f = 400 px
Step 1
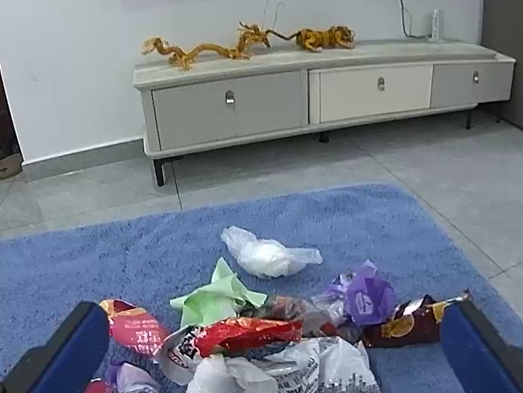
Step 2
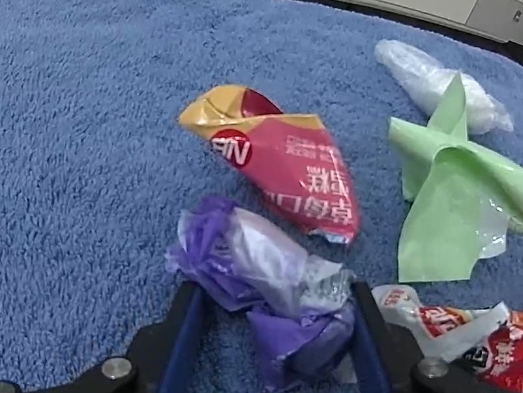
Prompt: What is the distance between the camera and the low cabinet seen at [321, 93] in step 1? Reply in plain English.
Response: Around 153.1 cm.

